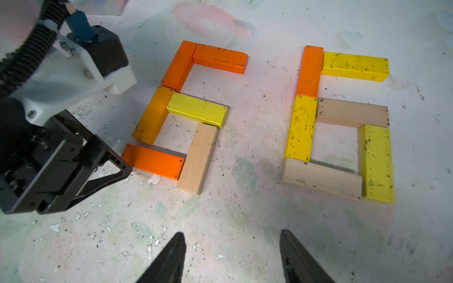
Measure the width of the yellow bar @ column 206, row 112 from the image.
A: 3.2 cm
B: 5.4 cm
A

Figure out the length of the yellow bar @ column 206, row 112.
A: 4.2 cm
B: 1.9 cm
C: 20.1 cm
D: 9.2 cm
D

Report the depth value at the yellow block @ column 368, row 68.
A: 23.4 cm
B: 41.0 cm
A

